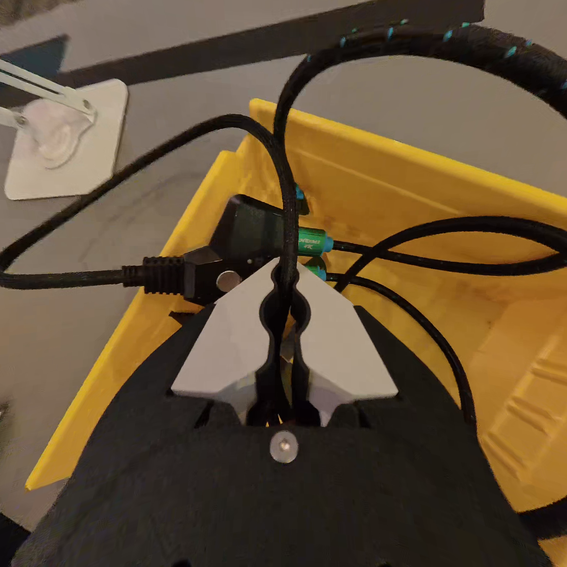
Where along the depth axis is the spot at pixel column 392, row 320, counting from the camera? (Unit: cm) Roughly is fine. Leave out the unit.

19

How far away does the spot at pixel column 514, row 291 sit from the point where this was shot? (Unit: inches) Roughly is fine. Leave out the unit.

6

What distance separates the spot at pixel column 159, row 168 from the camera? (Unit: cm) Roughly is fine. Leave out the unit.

29

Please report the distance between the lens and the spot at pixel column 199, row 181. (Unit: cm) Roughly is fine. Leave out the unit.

27

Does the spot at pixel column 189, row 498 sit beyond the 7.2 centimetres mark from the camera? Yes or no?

No.

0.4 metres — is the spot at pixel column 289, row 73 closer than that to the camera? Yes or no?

Yes.

